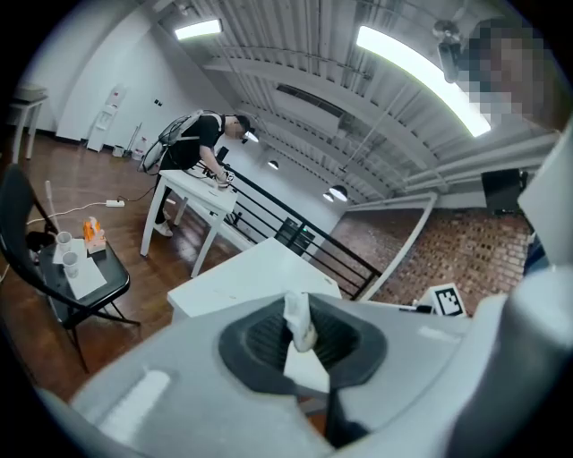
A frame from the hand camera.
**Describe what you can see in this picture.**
A tilted wide-angle view shows a gripper holding something white and crumpled near a white table, with a person in a cap leaning over another table, a black chair holding cups, and a brick wall behind a railing.

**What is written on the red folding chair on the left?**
The chair on the left is black, not red, and I can't see any writing on it.

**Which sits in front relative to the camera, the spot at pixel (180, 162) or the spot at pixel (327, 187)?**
spot at pixel (180, 162)

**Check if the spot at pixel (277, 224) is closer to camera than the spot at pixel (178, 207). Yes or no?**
no

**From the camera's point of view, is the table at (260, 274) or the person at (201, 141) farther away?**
person

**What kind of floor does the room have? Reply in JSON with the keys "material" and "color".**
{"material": "wood", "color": "brown"}

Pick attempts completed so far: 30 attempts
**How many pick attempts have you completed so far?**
I have completed 30 pick attempts so far.

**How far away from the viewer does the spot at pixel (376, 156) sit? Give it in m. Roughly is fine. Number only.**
2.1

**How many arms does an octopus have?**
An octopus has eight arms.

